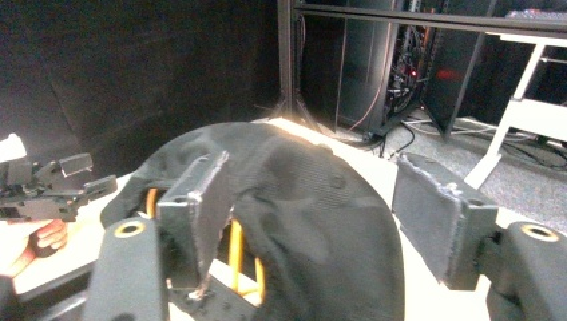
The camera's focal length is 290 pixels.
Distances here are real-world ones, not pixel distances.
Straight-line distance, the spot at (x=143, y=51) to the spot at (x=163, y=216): 128.1 cm.
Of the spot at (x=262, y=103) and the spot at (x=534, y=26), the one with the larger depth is the spot at (x=262, y=103).
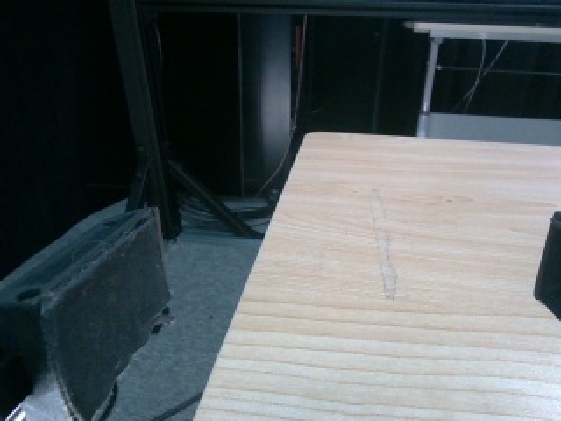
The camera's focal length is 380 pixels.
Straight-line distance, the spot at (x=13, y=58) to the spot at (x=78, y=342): 117.6 cm.
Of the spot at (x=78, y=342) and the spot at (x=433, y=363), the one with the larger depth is the spot at (x=433, y=363).
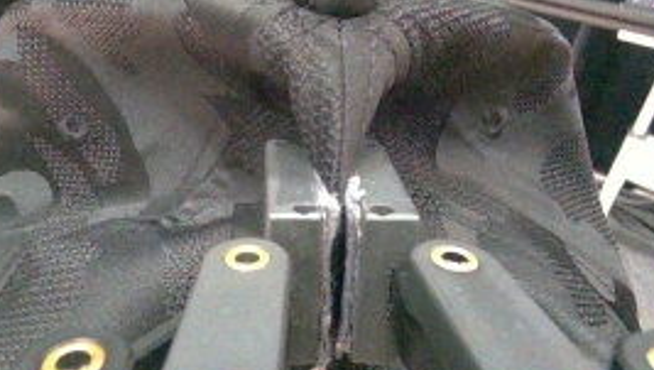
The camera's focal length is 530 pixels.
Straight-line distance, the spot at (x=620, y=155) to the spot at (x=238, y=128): 176.0 cm.
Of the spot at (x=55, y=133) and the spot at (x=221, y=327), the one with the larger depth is the spot at (x=55, y=133).
